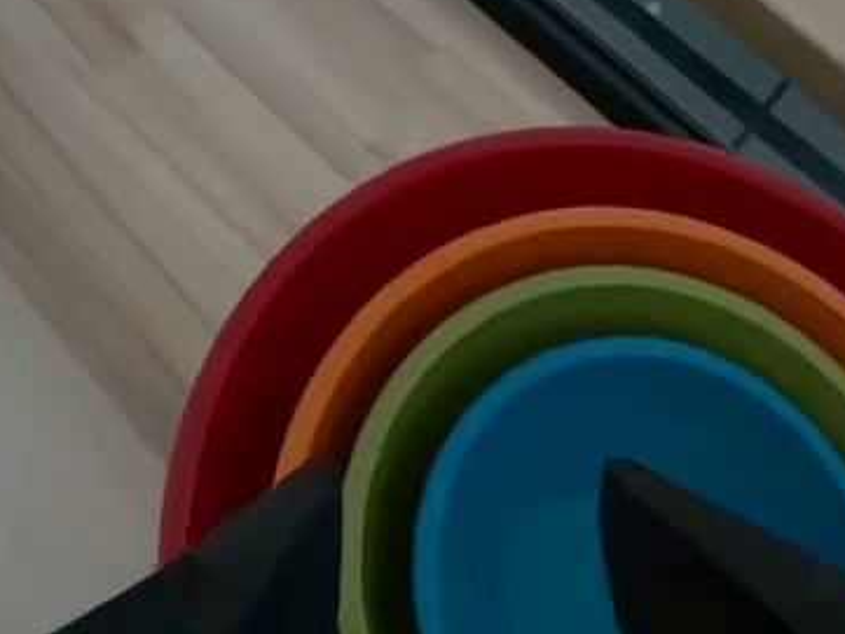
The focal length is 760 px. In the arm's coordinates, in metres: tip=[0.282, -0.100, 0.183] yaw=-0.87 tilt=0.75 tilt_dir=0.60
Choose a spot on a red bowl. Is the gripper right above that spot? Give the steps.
Red bowl: pixel (495, 176)
Where the gripper would land: (390, 573)
Offset right in the image: about 0.030 m
Offset up in the image: about 0.120 m
Image right, in the arm's axes = (cos(yaw), sin(yaw)) = (cos(-0.87), sin(-0.87)) = (0.645, -0.764)
Image up, in the arm's axes = (-sin(yaw), cos(yaw)) = (0.764, 0.645)
Move = offset right * image right + offset up * image up = 0.030 * (0.645, -0.764) + 0.120 * (0.764, 0.645) = (0.111, 0.054) m
Target = tip + move = (0.282, -0.100) + (0.111, 0.054) = (0.393, -0.046) m
Length of the move = sqrt(0.111^2 + 0.054^2) = 0.123 m
Lined up (within 0.02 m)? 0.123 >= 0.02, so no
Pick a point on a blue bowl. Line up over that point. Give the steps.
Blue bowl: pixel (647, 398)
Where the gripper would land: (390, 573)
Offset right in the image: about 0.088 m
Offset up in the image: about 0.059 m
Image right, in the arm's axes = (cos(yaw), sin(yaw)) = (cos(-0.87), sin(-0.87)) = (0.645, -0.764)
Image up, in the arm's axes = (-sin(yaw), cos(yaw)) = (0.764, 0.645)
Move = offset right * image right + offset up * image up = 0.088 * (0.645, -0.764) + 0.059 * (0.764, 0.645) = (0.102, -0.029) m
Target = tip + move = (0.282, -0.100) + (0.102, -0.029) = (0.384, -0.129) m
Length of the move = sqrt(0.102^2 + (-0.029)^2) = 0.106 m
Lined up already (within 0.02 m)? 0.106 >= 0.02, so no
